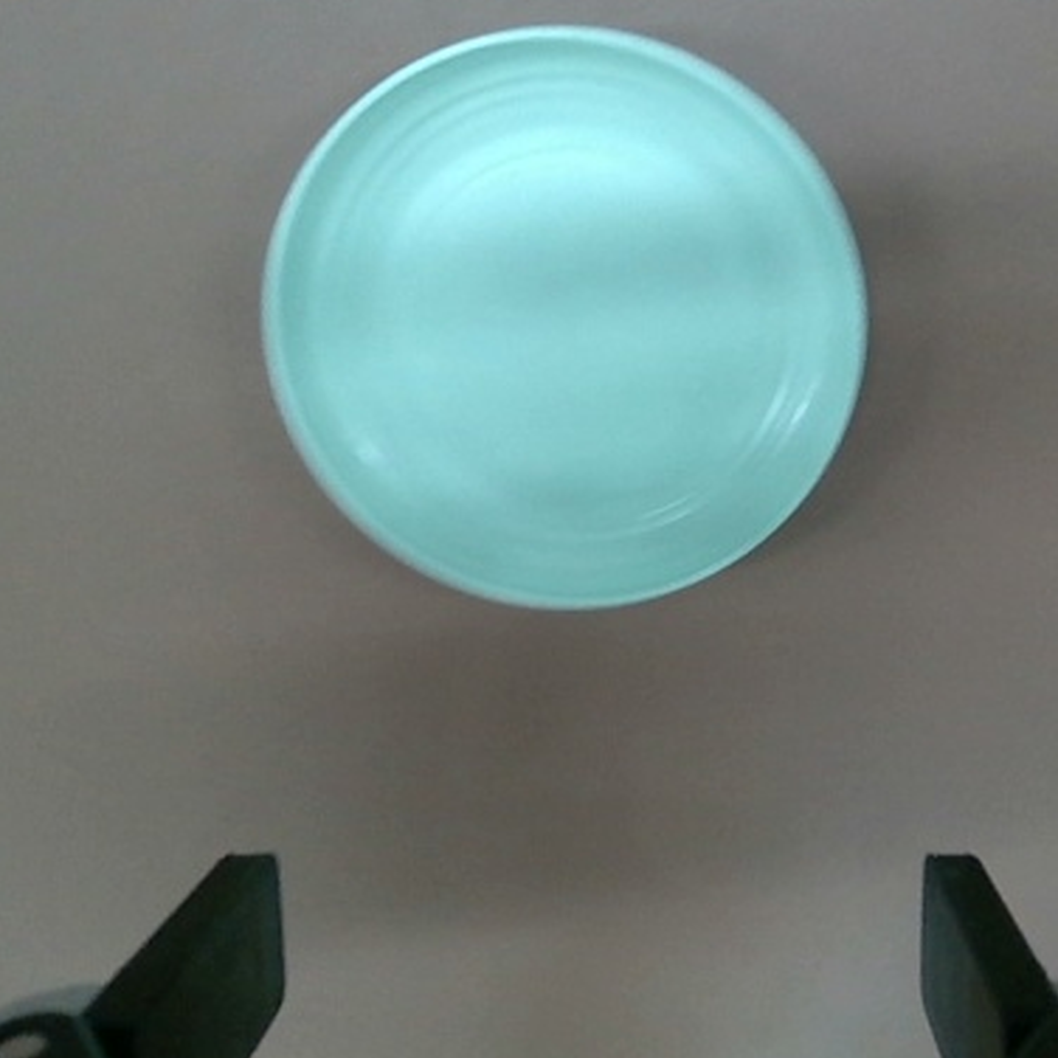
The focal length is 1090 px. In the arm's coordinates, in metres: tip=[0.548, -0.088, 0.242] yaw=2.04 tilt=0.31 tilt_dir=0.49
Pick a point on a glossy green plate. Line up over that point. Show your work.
Glossy green plate: pixel (566, 282)
Spot straight below the gripper: (636, 381)
Offset right in the picture ≈ -0.022 m
Offset up in the picture ≈ 0.036 m
Picture right, in the arm's axes = (cos(yaw), sin(yaw)) = (cos(2.04), sin(2.04)) = (-0.452, 0.892)
Picture up, in the arm's axes = (-sin(yaw), cos(yaw)) = (-0.892, -0.452)
Move = offset right × picture right + offset up × picture up = -0.022 × (-0.452, 0.892) + 0.036 × (-0.892, -0.452) = (-0.022, -0.036) m
Target = tip + move = (0.548, -0.088) + (-0.022, -0.036) = (0.526, -0.124) m
Distance to move = √((-0.022)² + (-0.036)²) = 0.042 m
Already lined up (within 0.02 m)? 0.042 ≥ 0.02, so no
